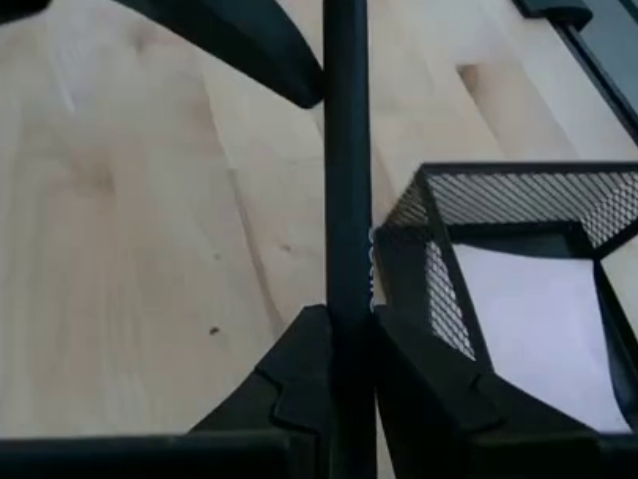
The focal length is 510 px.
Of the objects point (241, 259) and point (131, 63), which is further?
point (131, 63)

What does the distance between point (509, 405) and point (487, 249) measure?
167mm

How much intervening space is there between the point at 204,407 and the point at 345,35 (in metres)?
0.126

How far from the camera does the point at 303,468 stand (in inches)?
1.95

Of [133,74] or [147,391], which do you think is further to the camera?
[133,74]

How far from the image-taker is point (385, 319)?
9.8 cm

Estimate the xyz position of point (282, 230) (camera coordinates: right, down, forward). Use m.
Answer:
(-0.015, -0.004, 0.210)

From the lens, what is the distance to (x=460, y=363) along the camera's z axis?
0.252 ft

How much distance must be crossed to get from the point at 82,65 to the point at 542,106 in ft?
0.791

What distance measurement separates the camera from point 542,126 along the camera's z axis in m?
0.280

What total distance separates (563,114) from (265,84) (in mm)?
238

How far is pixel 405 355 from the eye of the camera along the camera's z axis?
8.1 cm

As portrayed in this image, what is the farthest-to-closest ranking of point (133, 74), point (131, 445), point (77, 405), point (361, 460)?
point (133, 74), point (77, 405), point (361, 460), point (131, 445)

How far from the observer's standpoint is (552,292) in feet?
0.715

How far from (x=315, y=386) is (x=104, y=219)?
15.0cm

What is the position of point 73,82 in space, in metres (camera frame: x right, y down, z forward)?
(-0.109, -0.069, 0.220)

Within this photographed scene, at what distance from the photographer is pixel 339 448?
0.318 ft

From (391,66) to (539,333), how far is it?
0.155 m

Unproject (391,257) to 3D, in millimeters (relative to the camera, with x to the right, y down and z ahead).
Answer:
(29, 7, 210)

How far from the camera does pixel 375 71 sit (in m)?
0.270

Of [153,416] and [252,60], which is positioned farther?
[153,416]

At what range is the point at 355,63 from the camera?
0.347ft

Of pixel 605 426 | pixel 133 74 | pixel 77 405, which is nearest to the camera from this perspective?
pixel 77 405
